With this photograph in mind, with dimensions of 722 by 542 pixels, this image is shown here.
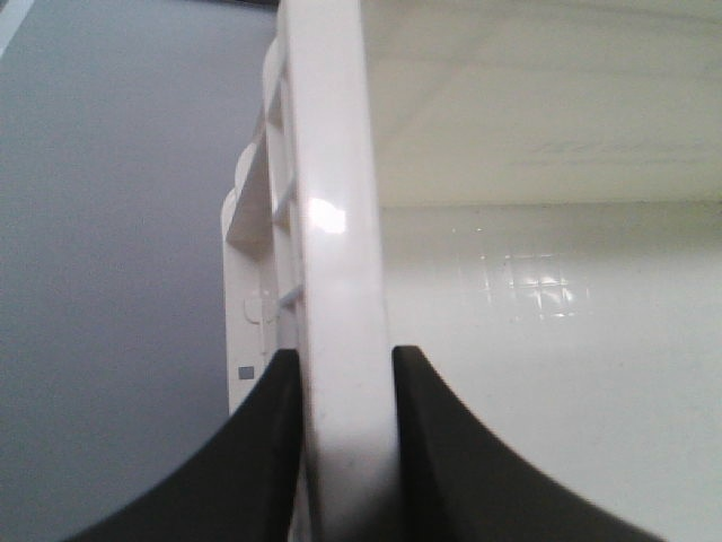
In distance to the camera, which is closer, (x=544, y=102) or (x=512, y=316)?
(x=544, y=102)

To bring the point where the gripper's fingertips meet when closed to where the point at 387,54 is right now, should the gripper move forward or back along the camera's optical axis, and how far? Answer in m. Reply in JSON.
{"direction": "forward", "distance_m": 0.055}

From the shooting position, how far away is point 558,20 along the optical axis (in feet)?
0.593

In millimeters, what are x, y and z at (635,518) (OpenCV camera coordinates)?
(164, 155, 320)

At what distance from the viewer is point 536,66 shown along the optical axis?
0.663 ft

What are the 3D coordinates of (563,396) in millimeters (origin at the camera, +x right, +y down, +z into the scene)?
(126, 88, 331)

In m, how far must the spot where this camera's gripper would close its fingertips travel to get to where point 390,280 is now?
0.211

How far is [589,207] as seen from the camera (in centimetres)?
37.3

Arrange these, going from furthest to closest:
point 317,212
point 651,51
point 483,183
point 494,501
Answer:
1. point 483,183
2. point 651,51
3. point 317,212
4. point 494,501

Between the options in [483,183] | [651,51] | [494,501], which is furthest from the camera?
[483,183]

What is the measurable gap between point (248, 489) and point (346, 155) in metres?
0.068

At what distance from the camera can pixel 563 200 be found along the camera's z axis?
1.185 feet

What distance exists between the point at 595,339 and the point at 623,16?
0.215 m

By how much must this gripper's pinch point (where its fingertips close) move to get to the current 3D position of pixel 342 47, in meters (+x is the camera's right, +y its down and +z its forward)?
(-0.002, -0.073, 0.001)

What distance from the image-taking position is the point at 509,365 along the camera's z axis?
32.8cm

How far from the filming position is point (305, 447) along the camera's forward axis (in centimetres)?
8.0

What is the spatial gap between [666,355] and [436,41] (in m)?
0.283

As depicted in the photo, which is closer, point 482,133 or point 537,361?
point 482,133

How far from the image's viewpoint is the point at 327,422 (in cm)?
8.8

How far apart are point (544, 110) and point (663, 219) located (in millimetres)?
199

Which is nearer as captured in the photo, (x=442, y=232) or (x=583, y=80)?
(x=583, y=80)

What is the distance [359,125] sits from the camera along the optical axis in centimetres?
11.8

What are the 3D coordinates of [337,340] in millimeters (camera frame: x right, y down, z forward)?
(-2, 16, 94)

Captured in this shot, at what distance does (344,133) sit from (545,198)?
0.885ft

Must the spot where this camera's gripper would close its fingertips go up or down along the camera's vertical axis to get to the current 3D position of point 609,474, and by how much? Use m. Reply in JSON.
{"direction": "down", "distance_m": 0.100}

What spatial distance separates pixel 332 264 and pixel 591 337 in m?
0.289

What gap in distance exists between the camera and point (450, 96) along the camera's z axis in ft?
0.697
